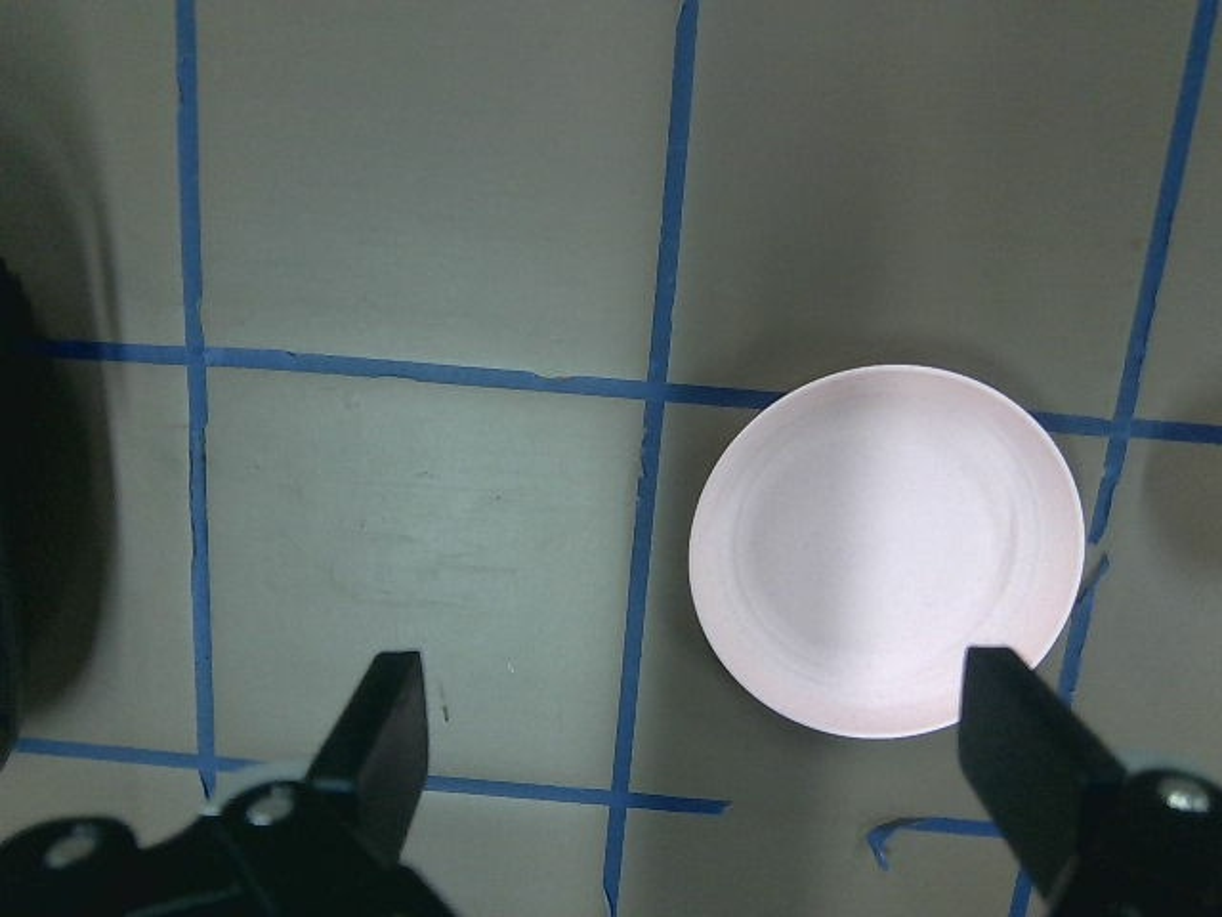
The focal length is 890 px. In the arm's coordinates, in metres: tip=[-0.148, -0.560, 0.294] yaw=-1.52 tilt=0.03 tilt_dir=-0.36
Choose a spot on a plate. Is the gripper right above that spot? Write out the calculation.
Plate: pixel (888, 524)
Where the gripper would land: (655, 423)
Offset right in the picture ≈ 0.122 m
Offset up in the picture ≈ -0.055 m
Picture right, in the arm's axes = (cos(yaw), sin(yaw)) = (cos(-1.52), sin(-1.52)) = (0.051, -0.999)
Picture up, in the arm's axes = (-sin(yaw), cos(yaw)) = (0.999, 0.051)
Move = offset right × picture right + offset up × picture up = 0.122 × (0.051, -0.999) + (-0.055) × (0.999, 0.051) = (-0.049, -0.125) m
New position = tip + move = (-0.148, -0.560) + (-0.049, -0.125) = (-0.197, -0.685) m
Length of the move = √((-0.049)² + (-0.125)²) = 0.134 m
Lined up (within 0.02 m)? 0.134 ≥ 0.02, so no
